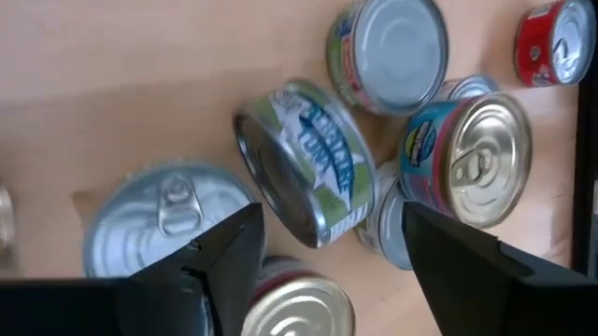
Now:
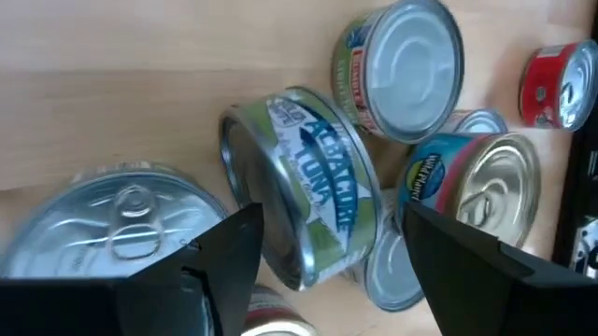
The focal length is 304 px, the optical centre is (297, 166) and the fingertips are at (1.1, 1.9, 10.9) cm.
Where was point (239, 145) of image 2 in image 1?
[252, 134]
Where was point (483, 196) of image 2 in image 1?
[475, 152]
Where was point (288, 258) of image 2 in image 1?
[305, 221]
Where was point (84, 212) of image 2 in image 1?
[138, 201]
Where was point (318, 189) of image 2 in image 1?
[319, 160]
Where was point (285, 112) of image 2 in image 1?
[285, 103]
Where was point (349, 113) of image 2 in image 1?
[347, 95]
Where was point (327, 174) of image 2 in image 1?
[325, 147]
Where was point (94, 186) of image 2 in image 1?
[142, 180]
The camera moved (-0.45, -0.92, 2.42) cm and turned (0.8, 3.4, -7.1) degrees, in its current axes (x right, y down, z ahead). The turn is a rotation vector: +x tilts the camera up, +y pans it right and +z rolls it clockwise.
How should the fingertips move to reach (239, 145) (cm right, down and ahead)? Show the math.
In image 1: (252, 134)
Lens distortion: small
Corrected for the turn = (252, 134) rotated by (-0.8, -3.4, 7.1) degrees = (238, 131)
Shift in y = 131 - 145 = -14 px
Pixels from centre = 131 - 166 = -35 px
Depth = (focal length * move down - pixels from centre * move ahead) / shift = (304 * (-0.92) - (-35) * 2.42) / (-14) = (-279.68 - (-84.7)) / (-14) = -194.98 / (-14) = 13.9 cm
Right of the camera = (x - centre x) * depth / focal length = (239 - 297) * 13.9 / 304 = -2.7 cm
Down from the camera = (y - centre y) * depth / focal length = (145 - 166) * 13.9 / 304 = -1.0 cm
From the fingertips = (right, down, depth) - fingertips = (-2.7, -1.0, 13.9) - (1.1, 1.9, 10.9) = (-3.8, -2.9, 3.0) cm
Would closing now pinch that exact spot? no
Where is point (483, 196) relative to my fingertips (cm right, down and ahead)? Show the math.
In image 1: (475, 152)
Lens distortion: small
Corrected for the turn = (475, 152) rotated by (-0.8, -3.4, 7.1) degrees = (452, 177)
Shift in x = 452 - 483 = -31 px
Pixels from centre = 452 - 297 = 155 px
Depth = (focal length * move right - pixels from centre * move ahead) / shift = (304 * (-0.45) - 155 * 2.42) / (-31) = (-136.8 - 375.1) / (-31) = -511.9 / (-31) = 16.5 cm
Right of the camera = (x - centre x) * depth / focal length = (483 - 297) * 16.5 / 304 = 10.1 cm
Down from the camera = (y - centre y) * depth / focal length = (196 - 166) * 16.5 / 304 = 1.6 cm
From the fingertips = (right, down, depth) - fingertips = (10.1, 1.6, 16.5) - (1.1, 1.9, 10.9) = (9.0, -0.3, 5.6) cm
Would closing now pinch that exact spot? no
